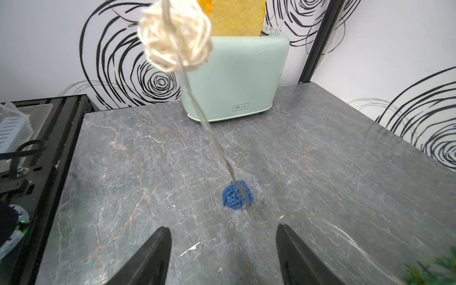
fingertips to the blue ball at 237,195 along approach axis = 0.130 meters
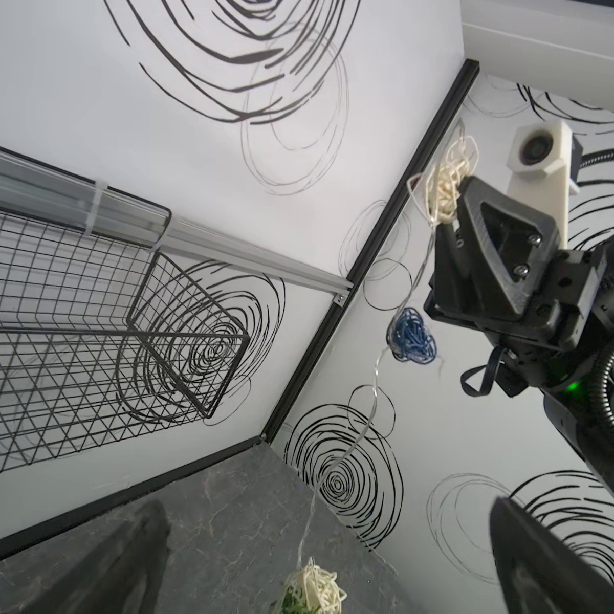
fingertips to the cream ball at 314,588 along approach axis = 0.040 meters
